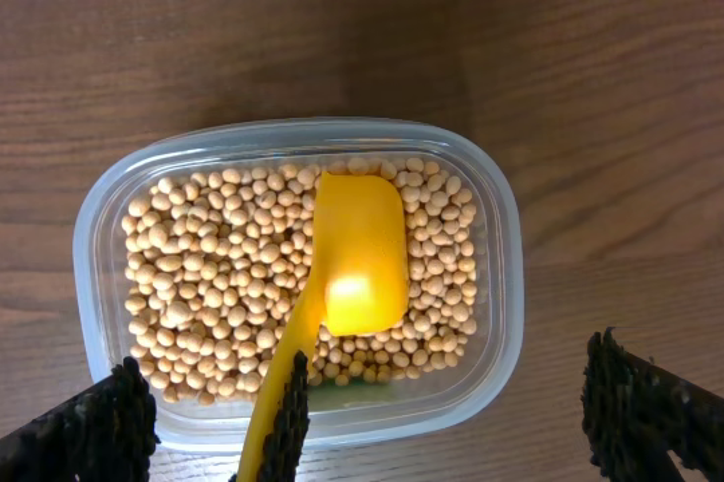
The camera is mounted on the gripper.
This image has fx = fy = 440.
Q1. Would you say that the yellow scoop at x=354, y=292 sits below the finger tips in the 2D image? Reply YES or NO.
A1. NO.

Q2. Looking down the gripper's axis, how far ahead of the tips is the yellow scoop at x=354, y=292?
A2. 57 millimetres ahead.

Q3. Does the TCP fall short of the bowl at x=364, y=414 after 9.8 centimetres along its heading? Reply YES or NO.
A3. NO.

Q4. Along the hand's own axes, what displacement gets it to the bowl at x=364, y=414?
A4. Shift 3 millimetres to the right, 59 millimetres down and 52 millimetres forward.

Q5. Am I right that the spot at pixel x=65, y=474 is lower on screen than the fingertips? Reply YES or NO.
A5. YES.

